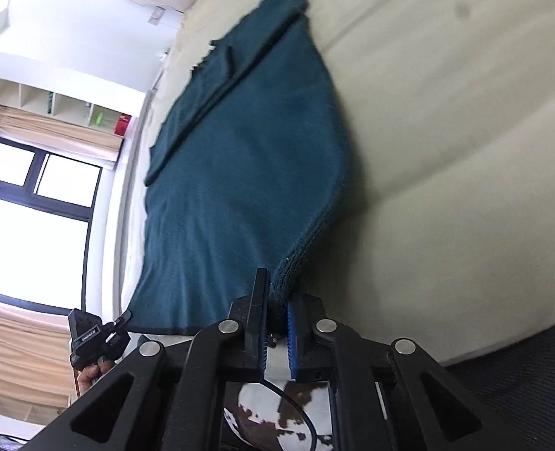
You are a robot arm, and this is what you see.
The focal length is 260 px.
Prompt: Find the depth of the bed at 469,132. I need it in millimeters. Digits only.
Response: 122

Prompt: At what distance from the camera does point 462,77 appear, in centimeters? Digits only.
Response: 12

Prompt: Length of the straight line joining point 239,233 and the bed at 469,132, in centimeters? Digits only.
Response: 21

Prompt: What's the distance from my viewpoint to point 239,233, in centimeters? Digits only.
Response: 25

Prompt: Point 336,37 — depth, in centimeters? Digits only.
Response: 21

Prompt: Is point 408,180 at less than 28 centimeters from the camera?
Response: yes

